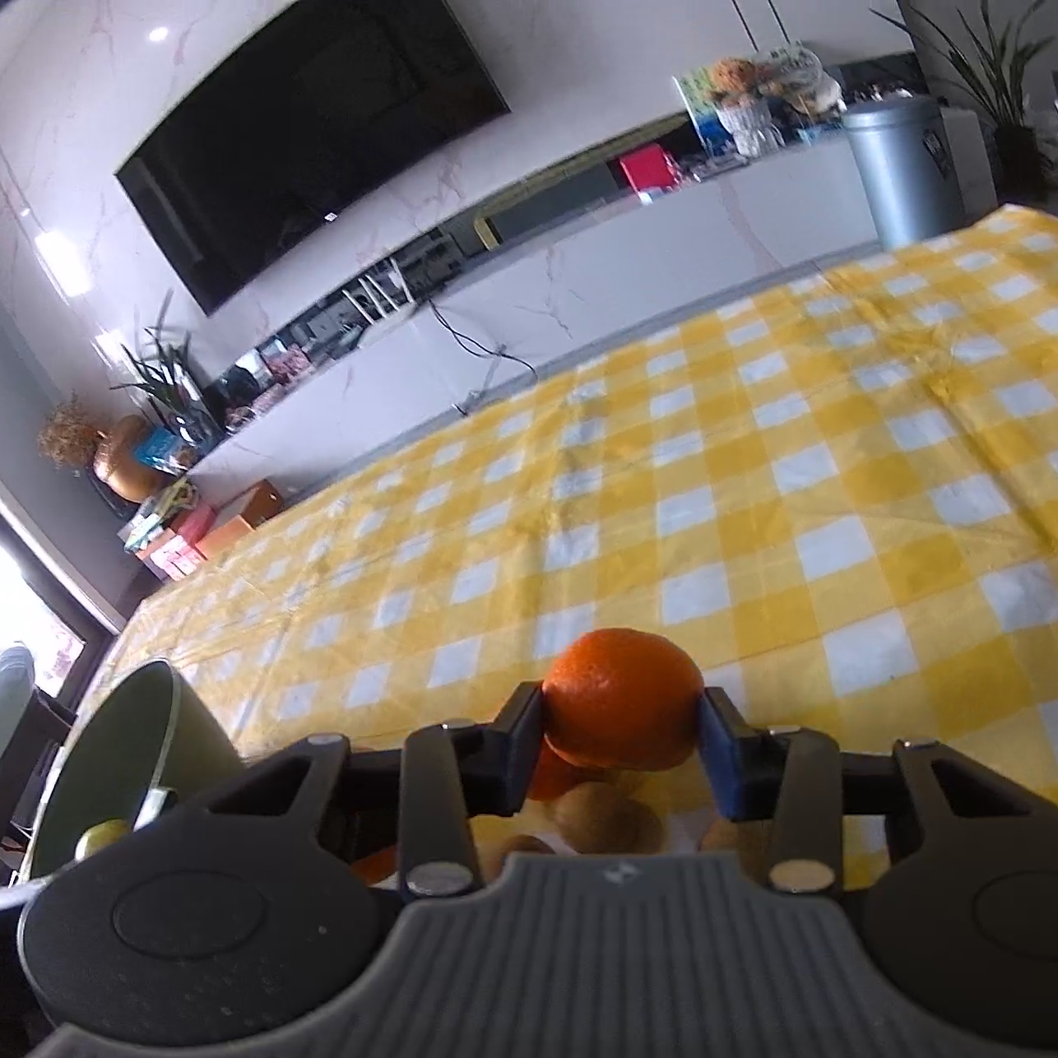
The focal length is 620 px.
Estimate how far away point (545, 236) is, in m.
1.54
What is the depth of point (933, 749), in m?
0.09
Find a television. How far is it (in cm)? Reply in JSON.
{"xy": [336, 95], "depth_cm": 120.8}
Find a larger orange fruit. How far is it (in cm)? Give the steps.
Pixel: (620, 692)
Edges: (618, 768), (626, 629)
Size in pixels = √((626 - 618)² + (768 - 629)²) = 139 px
Physical size ≈ 3.2 cm
Distance = focal length × physical size / size in pixels = 620 × 3.2 / 139 = 14.3 cm
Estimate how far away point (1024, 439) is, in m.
0.23
